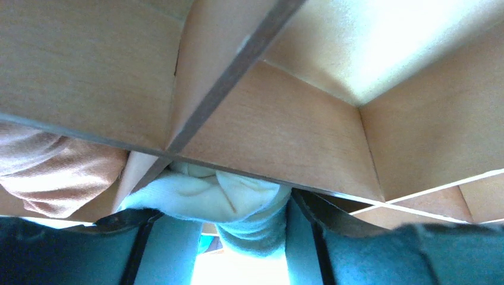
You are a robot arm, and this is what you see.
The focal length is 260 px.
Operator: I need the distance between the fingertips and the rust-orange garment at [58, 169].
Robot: 3.4 inches.
